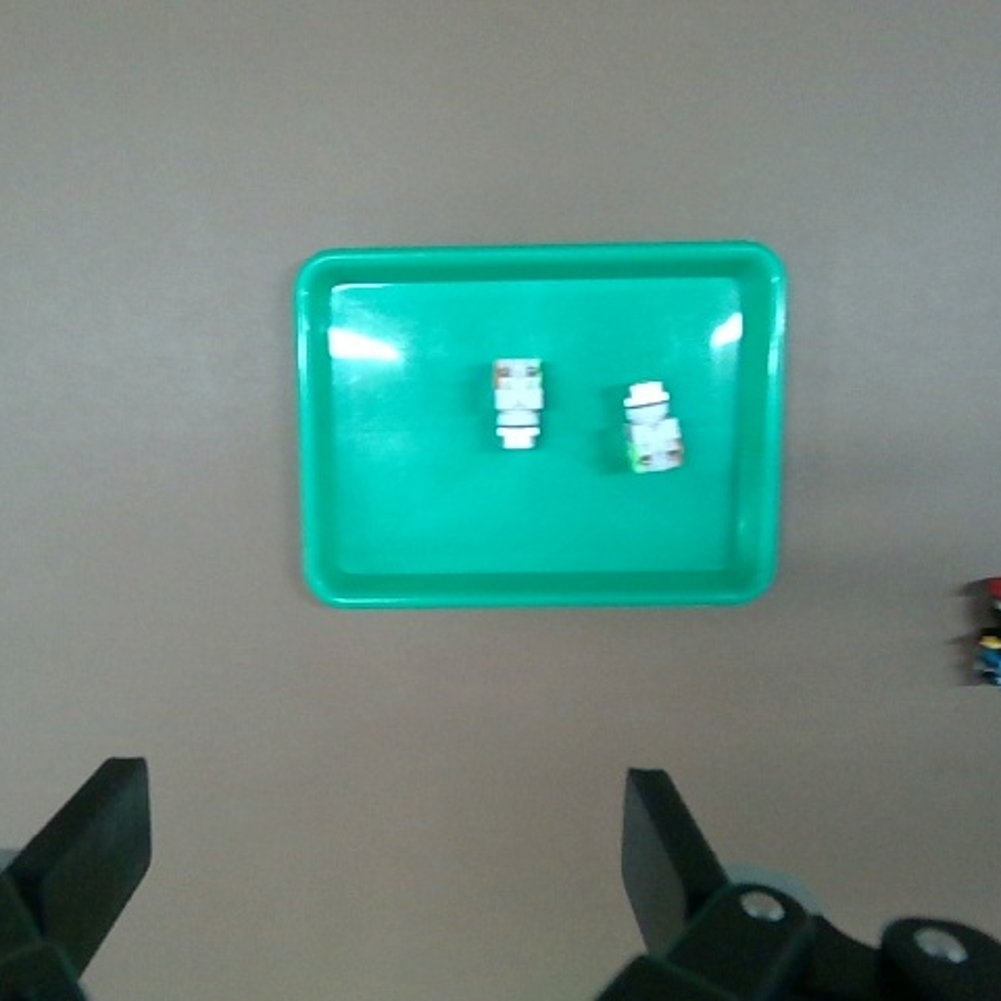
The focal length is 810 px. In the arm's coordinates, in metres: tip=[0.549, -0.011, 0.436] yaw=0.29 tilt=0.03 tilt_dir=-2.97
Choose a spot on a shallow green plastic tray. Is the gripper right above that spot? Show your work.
Shallow green plastic tray: at (424, 516)
Spot straight below the gripper: (442, 542)
Error right in the picture ≈ -0.014 m
Error up in the picture ≈ 0.021 m
Picture right, in the arm's axes = (cos(yaw), sin(yaw)) = (cos(0.29), sin(0.29)) = (0.958, 0.286)
Picture up, in the arm's axes = (-sin(yaw), cos(yaw)) = (-0.286, 0.958)
Move = error right × picture right + error up × picture up = -0.014 × (0.958, 0.286) + 0.021 × (-0.286, 0.958) = (-0.019, 0.016) m
Target = tip + move = (0.549, -0.011) + (-0.019, 0.016) = (0.530, 0.005) m
Length of the move = √((-0.019)² + 0.016²) = 0.025 m
Lined up (within 0.02 m)? 0.025 ≥ 0.02, so no
